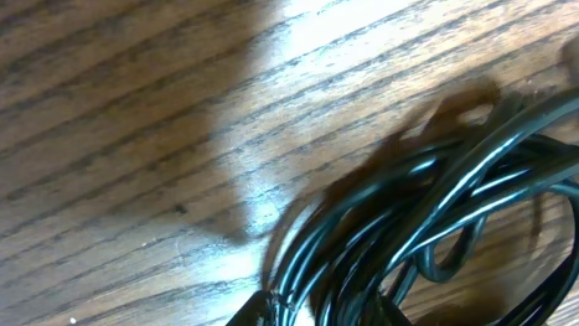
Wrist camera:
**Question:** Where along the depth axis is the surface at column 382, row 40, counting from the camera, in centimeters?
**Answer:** It's roughly 9.0 cm from the lens.

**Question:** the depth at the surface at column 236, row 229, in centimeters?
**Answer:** Its depth is about 10.5 cm.

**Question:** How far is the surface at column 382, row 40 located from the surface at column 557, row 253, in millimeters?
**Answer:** About 110 mm apart.

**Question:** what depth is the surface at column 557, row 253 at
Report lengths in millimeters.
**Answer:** The depth is 138 mm.

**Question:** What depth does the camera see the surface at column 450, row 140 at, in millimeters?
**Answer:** Approximately 101 mm.

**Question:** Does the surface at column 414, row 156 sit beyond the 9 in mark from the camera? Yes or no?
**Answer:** no

